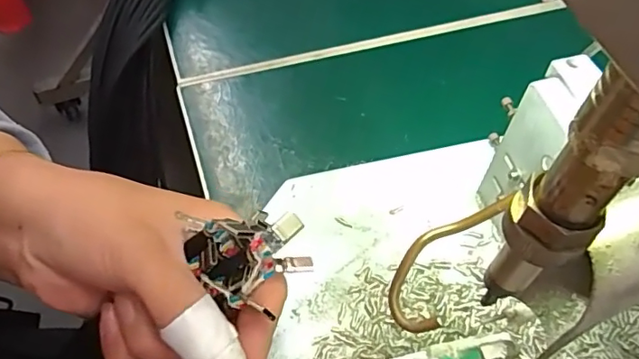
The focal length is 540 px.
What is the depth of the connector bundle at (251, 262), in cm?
19.5
